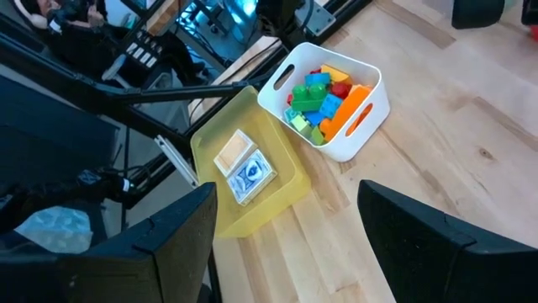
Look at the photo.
1. What distance is the orange block at [361, 92] from the robot's fingertips, in millimeters? No need to be exact. Tell me briefly.
302 millimetres away.
2. What distance is the red block at [340, 88] from the robot's fingertips, in millimeters? No need to be exact. Tell me briefly.
376 millimetres away.
